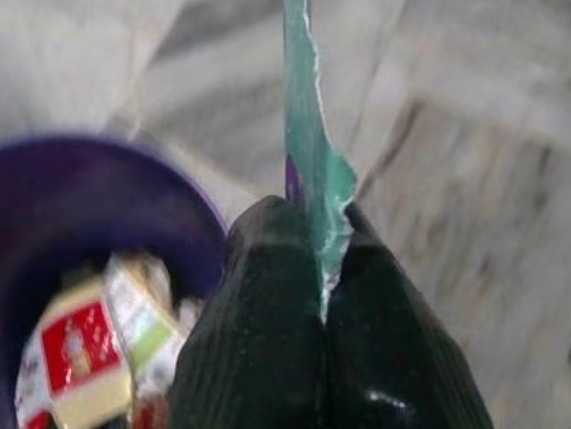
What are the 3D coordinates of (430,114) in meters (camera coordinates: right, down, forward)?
(0.211, -0.146, 0.807)

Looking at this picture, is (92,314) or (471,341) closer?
(92,314)

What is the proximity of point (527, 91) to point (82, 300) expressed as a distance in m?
0.69

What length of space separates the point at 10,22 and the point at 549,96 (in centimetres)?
82.7

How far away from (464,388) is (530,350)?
2.311 feet

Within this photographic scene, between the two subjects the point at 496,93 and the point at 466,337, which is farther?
the point at 496,93

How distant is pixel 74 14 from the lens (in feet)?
2.70

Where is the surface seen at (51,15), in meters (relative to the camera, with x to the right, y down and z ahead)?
(-0.362, -0.307, 0.821)

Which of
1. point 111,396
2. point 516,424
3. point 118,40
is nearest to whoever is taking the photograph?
point 111,396

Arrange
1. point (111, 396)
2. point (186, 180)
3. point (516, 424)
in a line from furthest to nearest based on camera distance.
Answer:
1. point (516, 424)
2. point (111, 396)
3. point (186, 180)

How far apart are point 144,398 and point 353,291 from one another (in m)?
0.53

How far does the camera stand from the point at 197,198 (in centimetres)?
43.4

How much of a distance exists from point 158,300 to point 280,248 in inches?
20.60

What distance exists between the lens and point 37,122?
76.1cm

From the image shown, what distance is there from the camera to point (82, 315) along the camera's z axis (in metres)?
0.56

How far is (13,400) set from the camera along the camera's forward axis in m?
0.53

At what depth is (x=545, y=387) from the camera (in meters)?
0.68

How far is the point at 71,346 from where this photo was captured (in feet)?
1.77

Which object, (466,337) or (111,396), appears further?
(466,337)

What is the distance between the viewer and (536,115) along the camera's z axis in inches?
32.42

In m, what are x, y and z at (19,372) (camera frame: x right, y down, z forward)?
(-0.267, 0.158, 0.551)

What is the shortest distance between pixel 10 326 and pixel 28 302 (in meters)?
0.03

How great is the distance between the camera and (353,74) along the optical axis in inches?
32.27
